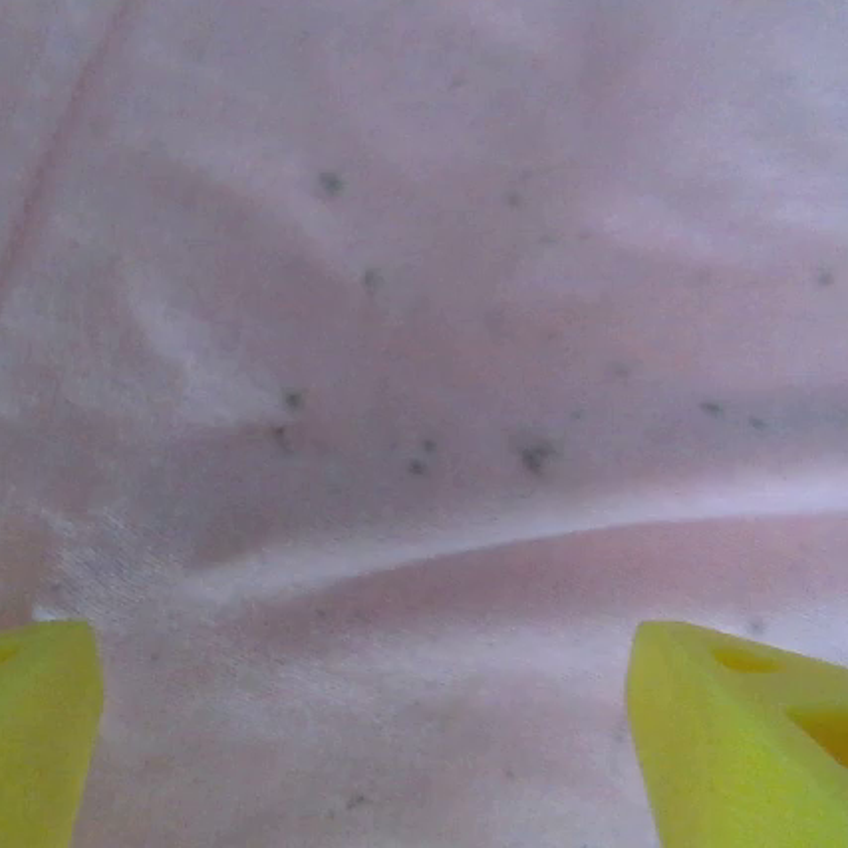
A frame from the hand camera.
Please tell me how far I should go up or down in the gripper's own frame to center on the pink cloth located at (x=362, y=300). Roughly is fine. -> Move 3 cm up.
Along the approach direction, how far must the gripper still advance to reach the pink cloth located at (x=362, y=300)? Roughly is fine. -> Close to 3 cm.
